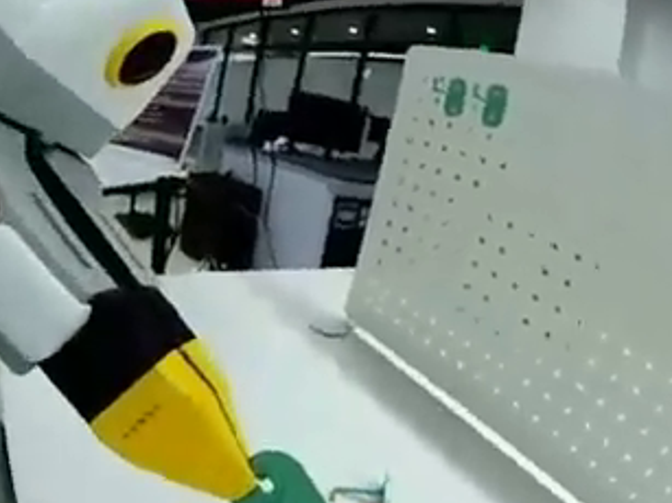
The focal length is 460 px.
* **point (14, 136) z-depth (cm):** 10.2
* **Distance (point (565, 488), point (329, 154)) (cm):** 300.3
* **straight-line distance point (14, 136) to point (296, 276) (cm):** 65.6
